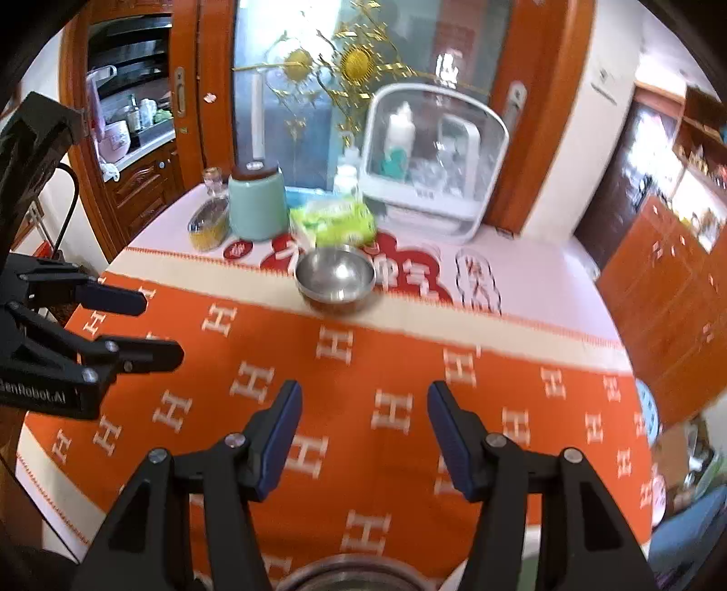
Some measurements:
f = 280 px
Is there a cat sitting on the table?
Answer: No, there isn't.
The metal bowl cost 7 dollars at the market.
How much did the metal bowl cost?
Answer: The metal bowl cost 7 dollars.
The surface at (246,315) — depth in centimeters? Digits only.
Answer: 37.3
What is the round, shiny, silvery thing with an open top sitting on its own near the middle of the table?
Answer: It is a metal bowl.
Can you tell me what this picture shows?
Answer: Dark robotic gripper parts reach over a table with an orange and white patterned cloth, which holds a metal bowl, a teal canister and a clear-fronted case of bottles, with wooden-framed doors and cabinets around it.
